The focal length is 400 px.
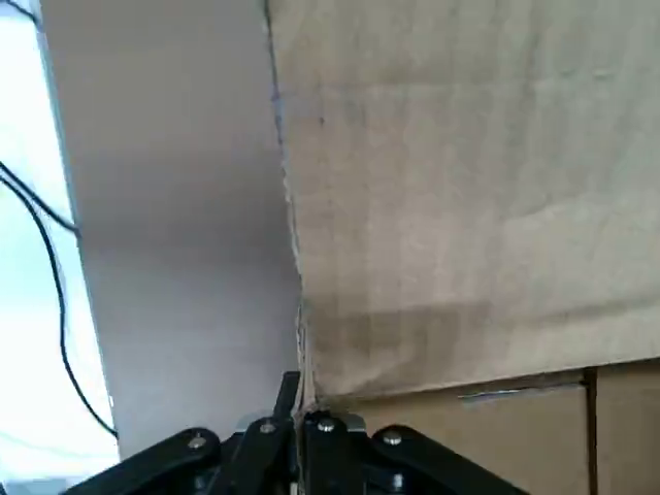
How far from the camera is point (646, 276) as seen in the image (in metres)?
0.144

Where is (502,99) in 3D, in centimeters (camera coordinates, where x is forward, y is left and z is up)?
(11.9, -5.1, 4.5)

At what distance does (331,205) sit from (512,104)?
6.2cm

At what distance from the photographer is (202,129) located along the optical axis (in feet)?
1.262

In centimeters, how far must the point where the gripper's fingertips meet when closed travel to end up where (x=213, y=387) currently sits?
32.3

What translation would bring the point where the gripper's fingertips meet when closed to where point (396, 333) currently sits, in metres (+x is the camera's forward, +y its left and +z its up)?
(-0.018, -0.031, 0.025)

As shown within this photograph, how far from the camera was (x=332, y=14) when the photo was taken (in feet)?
0.350

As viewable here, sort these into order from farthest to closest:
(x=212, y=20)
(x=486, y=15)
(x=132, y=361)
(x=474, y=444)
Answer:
(x=132, y=361)
(x=212, y=20)
(x=474, y=444)
(x=486, y=15)

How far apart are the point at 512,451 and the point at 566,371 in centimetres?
5.1

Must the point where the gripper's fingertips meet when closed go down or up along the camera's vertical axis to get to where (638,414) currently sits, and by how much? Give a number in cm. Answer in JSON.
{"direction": "down", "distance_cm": 2.8}

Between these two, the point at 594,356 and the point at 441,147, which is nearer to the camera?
the point at 441,147

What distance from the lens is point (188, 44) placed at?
1.216 ft

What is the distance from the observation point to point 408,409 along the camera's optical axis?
0.192 metres

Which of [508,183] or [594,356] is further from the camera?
[594,356]

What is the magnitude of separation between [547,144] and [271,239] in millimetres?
304

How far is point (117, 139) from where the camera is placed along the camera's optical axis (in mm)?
394

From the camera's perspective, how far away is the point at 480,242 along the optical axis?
0.132 m

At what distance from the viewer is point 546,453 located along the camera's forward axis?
0.674ft

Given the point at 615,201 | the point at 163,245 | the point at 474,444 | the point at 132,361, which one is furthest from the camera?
the point at 132,361

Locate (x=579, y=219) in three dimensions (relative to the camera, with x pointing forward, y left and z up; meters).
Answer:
(0.133, -0.083, 0.010)

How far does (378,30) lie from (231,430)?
44.7 cm

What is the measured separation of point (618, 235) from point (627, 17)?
6.8 centimetres

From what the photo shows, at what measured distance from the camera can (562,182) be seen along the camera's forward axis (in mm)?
129

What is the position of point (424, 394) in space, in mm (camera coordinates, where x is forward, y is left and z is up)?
(190, -44, -70)

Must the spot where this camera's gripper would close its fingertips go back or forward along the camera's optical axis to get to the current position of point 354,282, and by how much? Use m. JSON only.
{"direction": "back", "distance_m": 0.025}

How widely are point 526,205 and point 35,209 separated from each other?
474 millimetres

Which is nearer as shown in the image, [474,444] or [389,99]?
[389,99]
